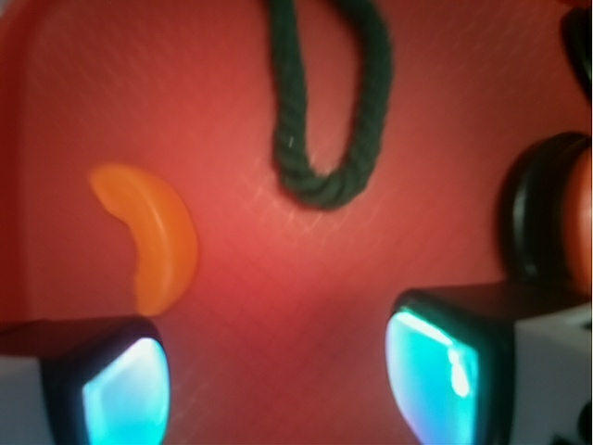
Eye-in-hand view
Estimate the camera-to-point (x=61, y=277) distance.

11.5 cm

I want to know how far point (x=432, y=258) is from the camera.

12.6 cm

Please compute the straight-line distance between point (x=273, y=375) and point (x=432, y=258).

8.1 cm

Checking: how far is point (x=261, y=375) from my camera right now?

11.9 cm

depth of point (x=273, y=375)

11.9 cm

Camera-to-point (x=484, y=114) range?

12.9 cm

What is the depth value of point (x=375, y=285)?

12.4 cm

